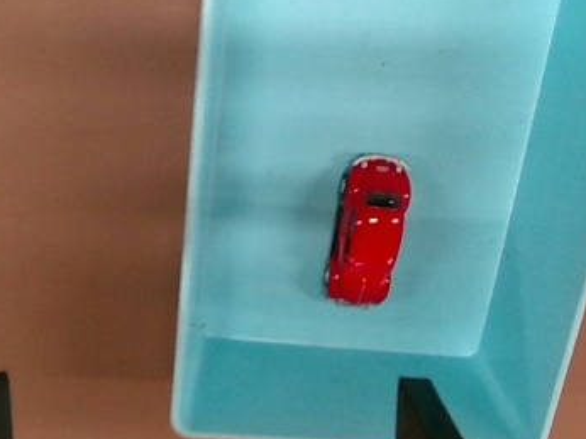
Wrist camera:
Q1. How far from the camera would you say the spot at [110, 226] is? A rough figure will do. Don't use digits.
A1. forty-seven centimetres

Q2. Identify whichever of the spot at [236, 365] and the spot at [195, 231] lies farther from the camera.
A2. the spot at [236, 365]

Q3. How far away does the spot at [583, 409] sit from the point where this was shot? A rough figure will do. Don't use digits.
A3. fifty-six centimetres

